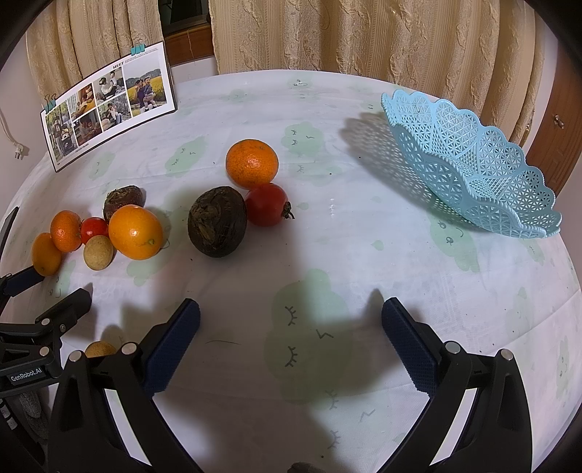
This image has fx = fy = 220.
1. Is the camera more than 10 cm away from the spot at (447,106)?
Yes
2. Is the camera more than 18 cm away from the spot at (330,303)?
No
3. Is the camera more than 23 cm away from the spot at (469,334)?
No
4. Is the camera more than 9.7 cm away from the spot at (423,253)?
Yes
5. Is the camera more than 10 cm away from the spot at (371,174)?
Yes
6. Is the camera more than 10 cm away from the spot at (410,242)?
Yes
